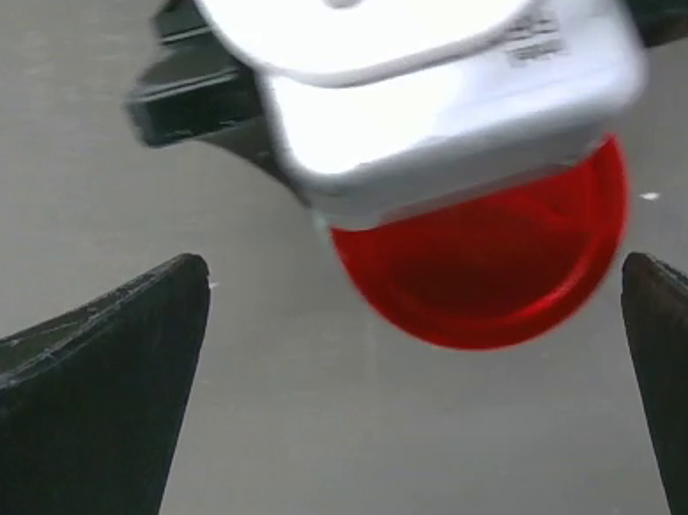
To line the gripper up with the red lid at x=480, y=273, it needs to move 0.014m to the right.
